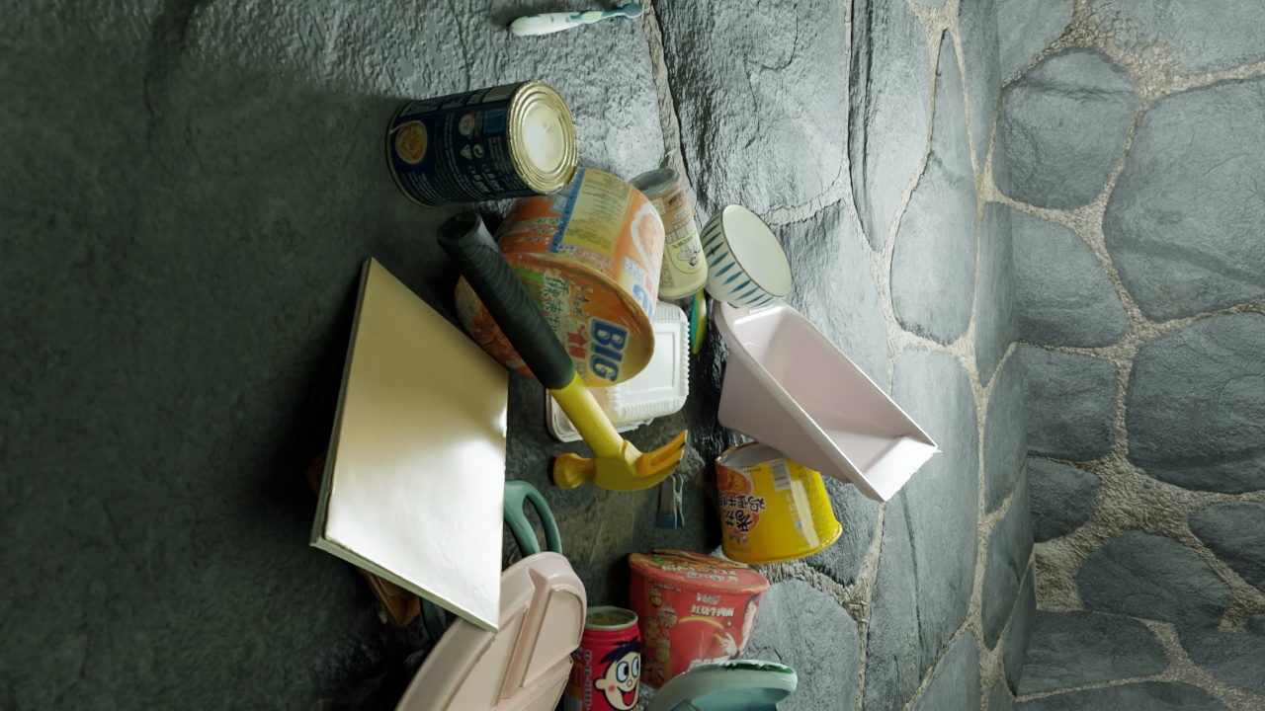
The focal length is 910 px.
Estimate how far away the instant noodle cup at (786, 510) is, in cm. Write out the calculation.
Edge pixels: (721, 528), (842, 529)
Real size ≈ 13.7 cm
Size in the image = √((842 − 721)² + (529 − 528)²) = 121 px
Depth = focal length × real size / size in the image = 910 × 13.7 / 121 = 103.0 cm
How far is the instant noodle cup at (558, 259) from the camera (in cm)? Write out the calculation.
Edge pixels: (591, 168), (591, 387)
Real size ≈ 16.7 cm
Size in the image = 387 − 168 = 219 px
Depth = focal length × real size / size in the image = 910 × 16.7 / 219 = 69.4 cm
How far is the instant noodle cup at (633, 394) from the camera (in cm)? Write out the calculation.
Edge pixels: (548, 432), (687, 318)
Real size ≈ 16.3 cm
Size in the image = √((687 − 548)² + (432 − 318)²) = 180 px
Depth = focal length × real size / size in the image = 910 × 16.3 / 180 = 82.4 cm
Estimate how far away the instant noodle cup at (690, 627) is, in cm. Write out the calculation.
Edge pixels: (629, 586), (769, 586)
Real size ≈ 13.4 cm
Size in the image = 769 − 629 = 140 px
Depth = focal length × real size / size in the image = 910 × 13.4 / 140 = 87.1 cm
